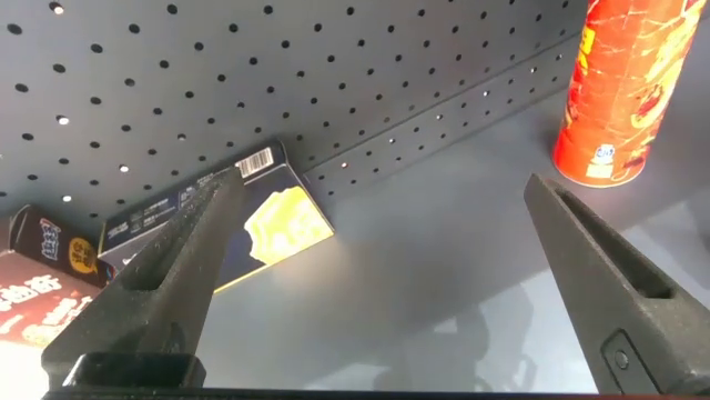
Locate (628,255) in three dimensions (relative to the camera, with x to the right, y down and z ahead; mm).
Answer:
(67, 12, 89)

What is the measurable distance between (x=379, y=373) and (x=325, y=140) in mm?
188

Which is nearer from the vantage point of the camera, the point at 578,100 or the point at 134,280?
the point at 134,280

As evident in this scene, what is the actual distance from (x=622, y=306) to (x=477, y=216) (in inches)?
9.30

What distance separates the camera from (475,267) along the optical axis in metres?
0.286

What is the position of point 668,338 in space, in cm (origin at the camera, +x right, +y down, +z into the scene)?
(6.0, 2.5, 6.9)

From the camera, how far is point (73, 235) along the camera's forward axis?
0.280m

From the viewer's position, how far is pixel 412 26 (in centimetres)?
26.7

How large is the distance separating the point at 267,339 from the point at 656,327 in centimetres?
27.4

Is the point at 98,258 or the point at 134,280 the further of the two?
the point at 98,258

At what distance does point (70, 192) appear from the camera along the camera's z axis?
0.265m

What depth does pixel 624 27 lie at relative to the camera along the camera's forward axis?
195mm

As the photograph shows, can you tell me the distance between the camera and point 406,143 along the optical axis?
34.3 centimetres

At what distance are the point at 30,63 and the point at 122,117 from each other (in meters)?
0.052

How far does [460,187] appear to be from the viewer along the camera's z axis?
33.3 centimetres

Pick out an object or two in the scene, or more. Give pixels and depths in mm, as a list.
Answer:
- back box (250, 217): 291 mm
- red can (615, 100): 231 mm

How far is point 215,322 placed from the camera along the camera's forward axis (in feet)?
1.044

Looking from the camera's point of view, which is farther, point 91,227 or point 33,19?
point 91,227
